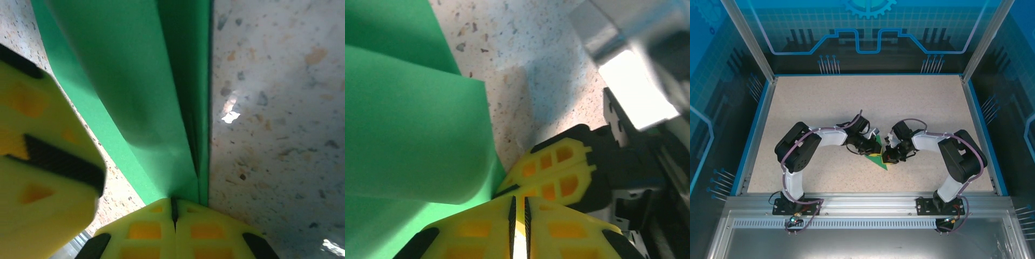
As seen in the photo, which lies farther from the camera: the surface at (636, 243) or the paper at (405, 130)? the surface at (636, 243)
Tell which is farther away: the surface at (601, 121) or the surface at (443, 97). the surface at (601, 121)
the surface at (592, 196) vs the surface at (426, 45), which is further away the surface at (592, 196)
